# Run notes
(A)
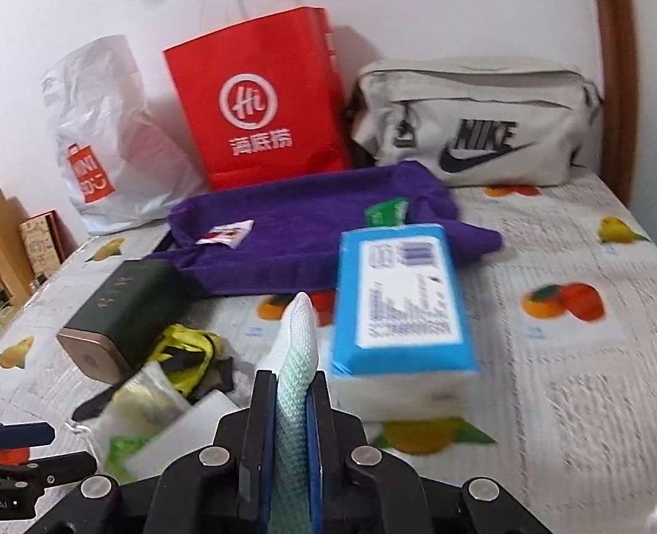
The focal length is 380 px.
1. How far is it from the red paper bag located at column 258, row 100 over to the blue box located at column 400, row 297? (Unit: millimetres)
around 384 millimeters
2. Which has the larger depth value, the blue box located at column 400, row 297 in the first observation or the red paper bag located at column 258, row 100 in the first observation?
the red paper bag
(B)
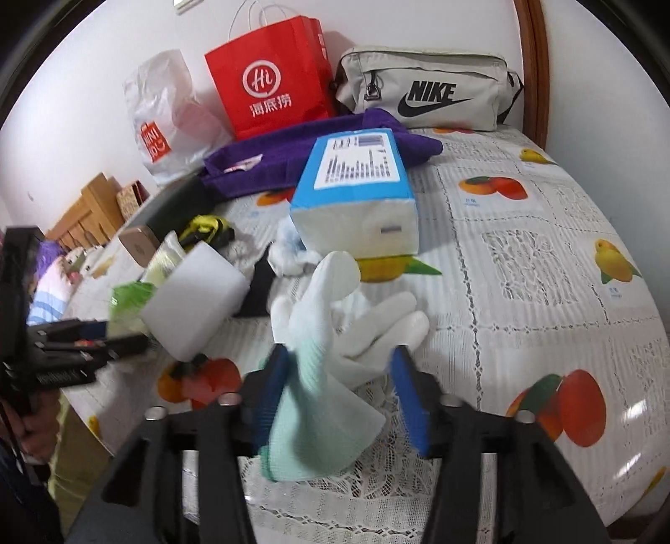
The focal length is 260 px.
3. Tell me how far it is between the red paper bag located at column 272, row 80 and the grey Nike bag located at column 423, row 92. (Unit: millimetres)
around 292 millimeters
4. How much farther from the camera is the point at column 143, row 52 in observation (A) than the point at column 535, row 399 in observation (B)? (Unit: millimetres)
469 millimeters
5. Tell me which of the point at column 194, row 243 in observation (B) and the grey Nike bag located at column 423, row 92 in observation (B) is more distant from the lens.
the grey Nike bag located at column 423, row 92 in observation (B)
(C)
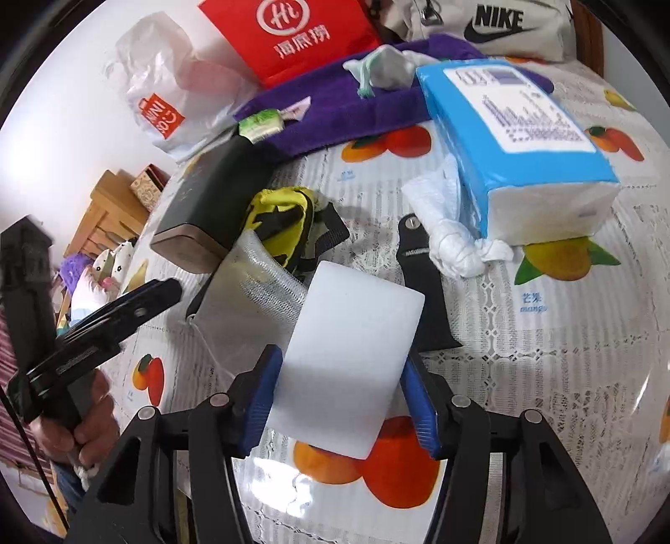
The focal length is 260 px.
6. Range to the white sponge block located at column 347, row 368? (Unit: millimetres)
around 102 millimeters
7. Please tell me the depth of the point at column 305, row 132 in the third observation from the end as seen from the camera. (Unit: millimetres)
around 519 millimeters
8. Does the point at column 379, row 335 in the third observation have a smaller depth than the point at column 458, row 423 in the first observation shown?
yep
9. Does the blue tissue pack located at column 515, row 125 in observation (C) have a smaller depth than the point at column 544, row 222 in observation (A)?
yep
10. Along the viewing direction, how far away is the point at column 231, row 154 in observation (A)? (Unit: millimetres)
around 561 millimeters
